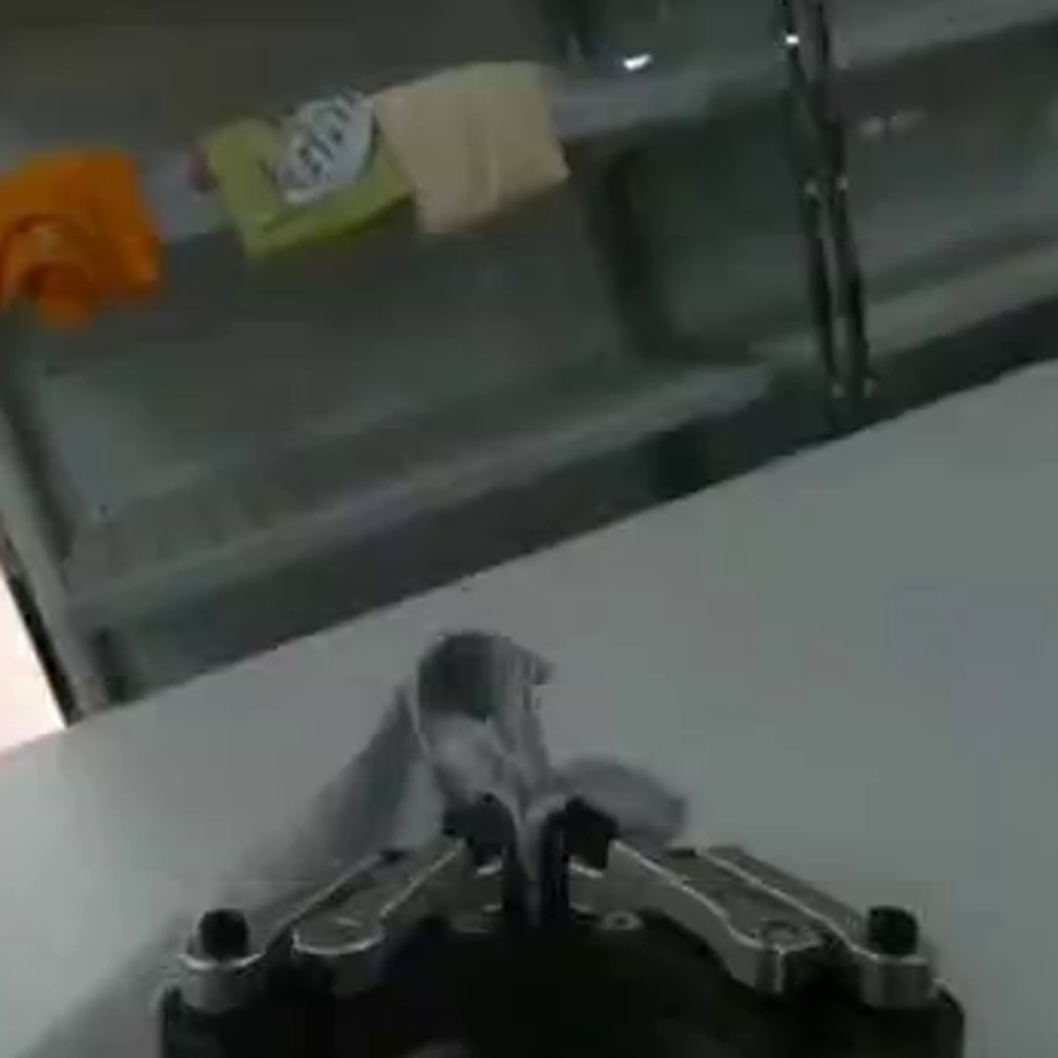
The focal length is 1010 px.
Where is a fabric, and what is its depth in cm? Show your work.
Position in the image: (466, 123)
Opposite edges: (455, 71), (498, 211)
Size in the image = sqrt((498 - 455)**2 + (211 - 71)**2) = 146 px
True size ~ 15.7 cm
Distance from the camera = focal length * true size / size in the image = 1010 * 15.7 / 146 = 108.6 cm
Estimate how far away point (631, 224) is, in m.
1.529
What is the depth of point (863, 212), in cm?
174.3
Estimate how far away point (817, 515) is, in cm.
60.4
